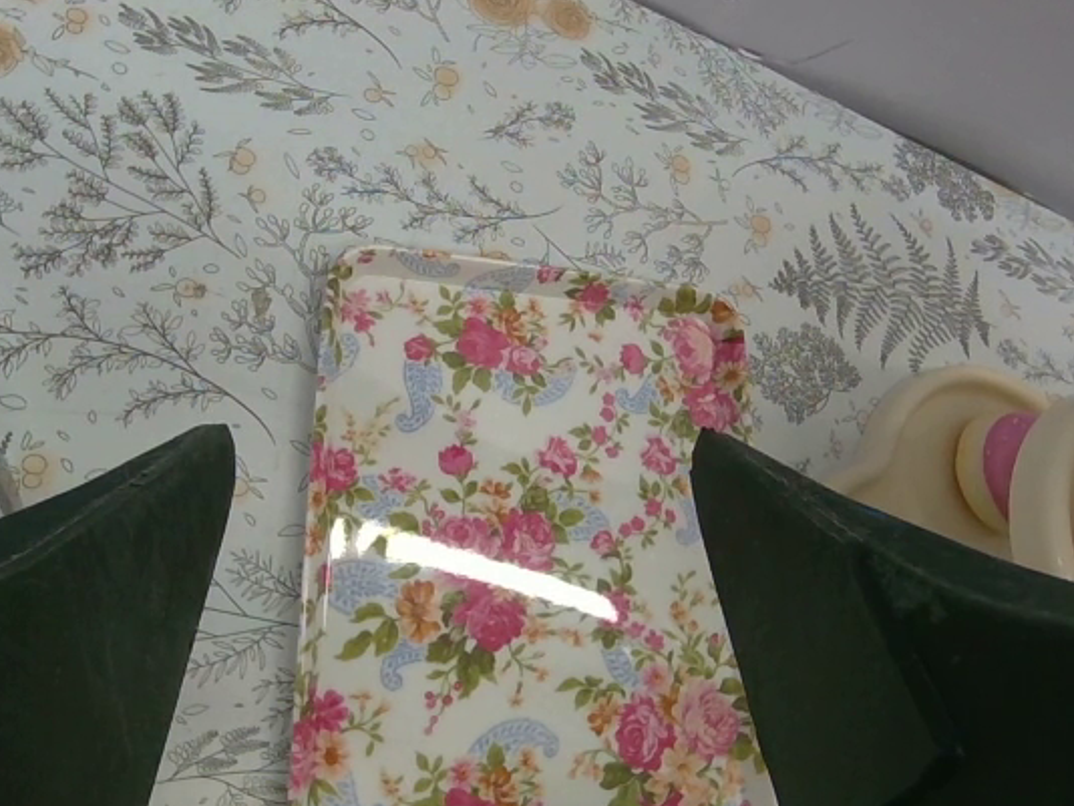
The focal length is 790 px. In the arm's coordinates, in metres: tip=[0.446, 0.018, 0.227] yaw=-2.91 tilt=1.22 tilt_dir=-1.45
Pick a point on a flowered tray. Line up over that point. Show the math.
Flowered tray: at (515, 652)
Going straight down, the gripper lands at: (323, 539)
Error right in the picture ≈ 0.087 m
Error up in the picture ≈ -0.044 m
Picture right, in the arm's axes = (cos(yaw), sin(yaw)) = (cos(-2.91), sin(-2.91)) = (-0.973, -0.230)
Picture up, in the arm's axes = (-sin(yaw), cos(yaw)) = (0.230, -0.973)
Move = error right × picture right + error up × picture up = 0.087 × (-0.973, -0.230) + (-0.044) × (0.230, -0.973) = (-0.095, 0.023) m
Goal = tip + move = (0.446, 0.018) + (-0.095, 0.023) = (0.351, 0.041) m
Length of the move = √((-0.095)² + 0.023²) = 0.098 m
Already lined up (within 0.02 m)? 0.098 ≥ 0.02, so no
